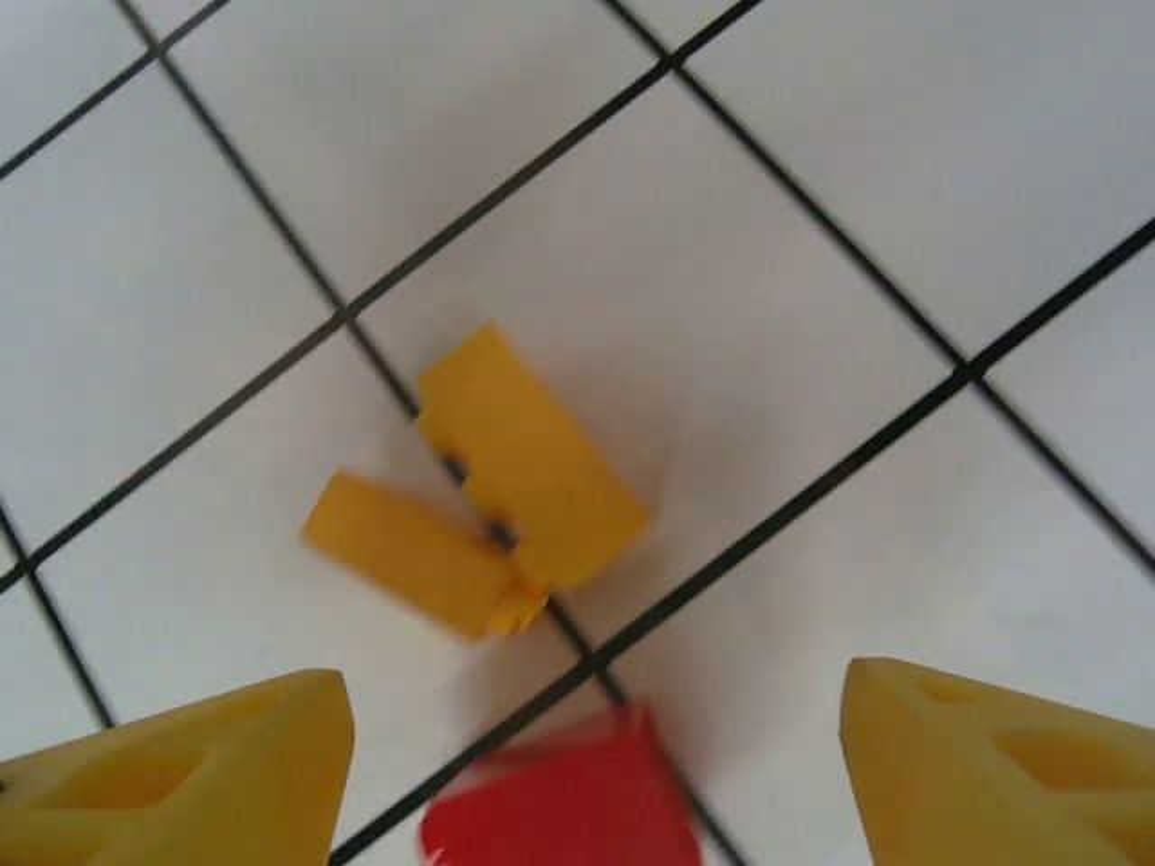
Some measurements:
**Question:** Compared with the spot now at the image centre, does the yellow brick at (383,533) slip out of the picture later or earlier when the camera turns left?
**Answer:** later

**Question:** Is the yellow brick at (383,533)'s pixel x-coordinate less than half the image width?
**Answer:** yes

